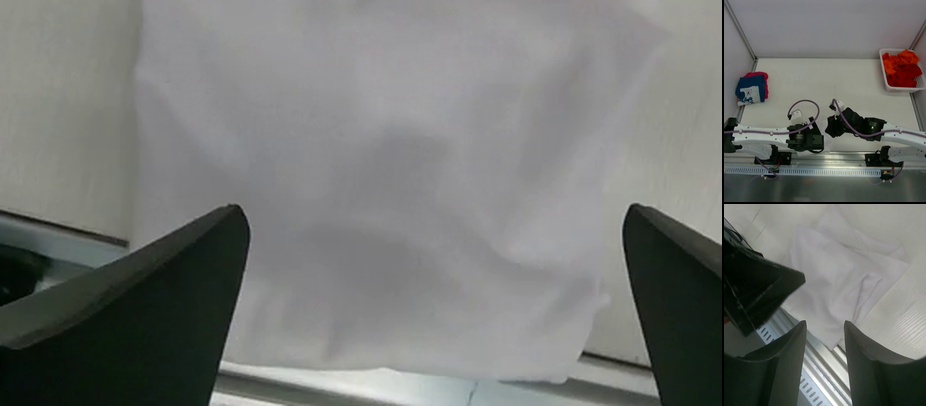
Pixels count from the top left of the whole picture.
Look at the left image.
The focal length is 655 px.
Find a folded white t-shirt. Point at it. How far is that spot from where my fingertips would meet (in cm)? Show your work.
Where the fingertips would meet: at (423, 223), depth ~ 14.9 cm
Folded white t-shirt: at (386, 154), depth ~ 27.6 cm
Forward = object depth - fingertip depth = 27.6 - 14.9 = 12.7 cm
Right of the fingertips ~ -1.7 cm
Down from the fingertips ~ -1.5 cm
Distance = sqrt(forward**2 + right**2 + down**2) = sqrt(12.7**2 + (-1.7)**2 + (-1.5)**2) = 12.9 cm
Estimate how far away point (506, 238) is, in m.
0.288
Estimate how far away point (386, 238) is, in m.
0.279
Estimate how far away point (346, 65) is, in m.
0.267
